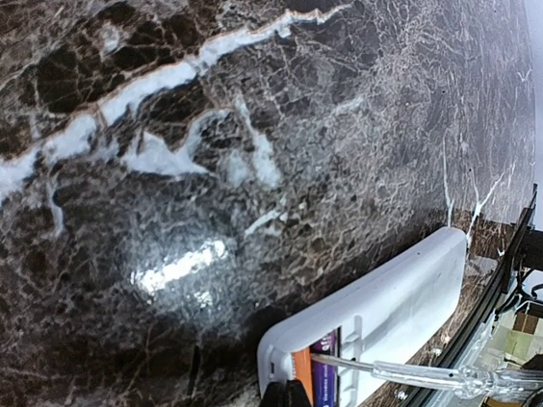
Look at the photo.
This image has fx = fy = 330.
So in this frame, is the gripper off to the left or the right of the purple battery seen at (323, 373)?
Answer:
Left
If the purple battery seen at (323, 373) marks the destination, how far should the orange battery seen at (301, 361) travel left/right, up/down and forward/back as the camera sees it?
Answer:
Right: 0.8 centimeters / down: 0.8 centimeters / forward: 0.7 centimeters
